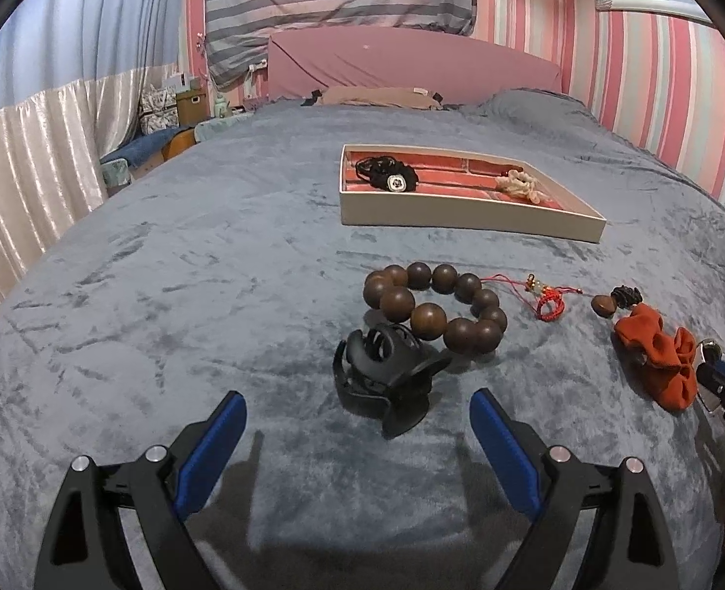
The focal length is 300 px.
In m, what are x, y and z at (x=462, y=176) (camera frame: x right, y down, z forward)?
(0.158, -0.186, 0.433)

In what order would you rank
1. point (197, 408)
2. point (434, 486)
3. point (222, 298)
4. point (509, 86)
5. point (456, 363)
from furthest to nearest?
point (509, 86) → point (222, 298) → point (456, 363) → point (197, 408) → point (434, 486)

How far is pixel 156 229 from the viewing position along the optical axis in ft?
0.949

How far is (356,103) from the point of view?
1.330 meters

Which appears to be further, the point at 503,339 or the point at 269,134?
the point at 269,134

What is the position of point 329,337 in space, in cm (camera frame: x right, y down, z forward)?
(-2.0, 2.5, 17.9)

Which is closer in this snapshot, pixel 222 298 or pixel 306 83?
pixel 222 298

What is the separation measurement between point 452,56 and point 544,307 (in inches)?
77.81

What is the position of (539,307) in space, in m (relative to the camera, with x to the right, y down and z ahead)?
(0.123, 0.008, 0.184)

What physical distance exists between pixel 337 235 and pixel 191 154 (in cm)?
59.7

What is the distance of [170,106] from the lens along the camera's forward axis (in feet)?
4.492

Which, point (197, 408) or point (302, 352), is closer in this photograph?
point (197, 408)

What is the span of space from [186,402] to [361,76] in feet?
6.440

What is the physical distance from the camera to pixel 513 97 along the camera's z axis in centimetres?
129.4

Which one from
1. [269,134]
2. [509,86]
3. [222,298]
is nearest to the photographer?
[222,298]

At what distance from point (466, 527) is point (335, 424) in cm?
8.0

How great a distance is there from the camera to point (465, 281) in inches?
7.94

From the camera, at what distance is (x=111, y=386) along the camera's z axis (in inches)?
5.32

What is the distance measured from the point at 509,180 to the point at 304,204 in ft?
0.929

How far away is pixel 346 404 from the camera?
14.6cm

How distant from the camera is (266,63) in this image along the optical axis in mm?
1464

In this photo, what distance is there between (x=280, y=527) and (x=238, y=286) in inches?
6.58

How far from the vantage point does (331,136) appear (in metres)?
0.655
